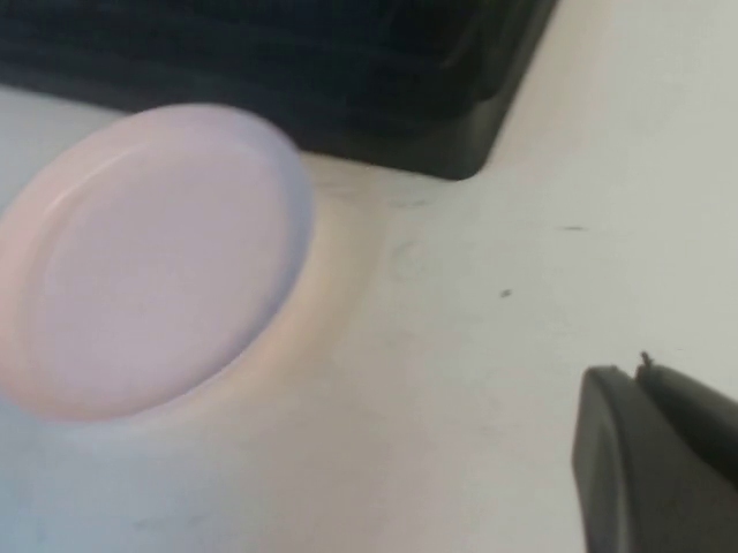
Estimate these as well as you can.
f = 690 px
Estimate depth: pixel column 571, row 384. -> Approximately 11.9 in.
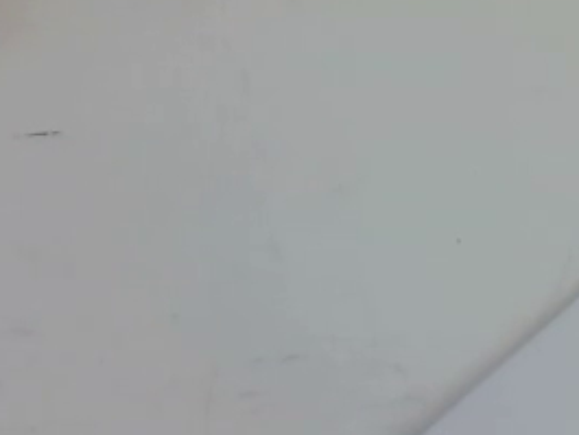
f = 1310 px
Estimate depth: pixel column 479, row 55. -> Approximately 15.1 in.
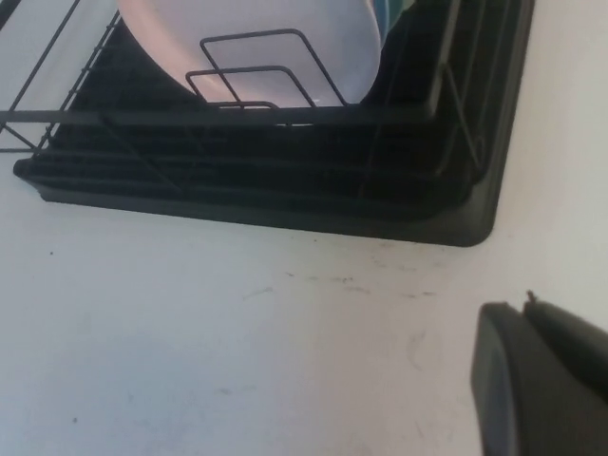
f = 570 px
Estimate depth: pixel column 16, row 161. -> Approximately 22.2 in.
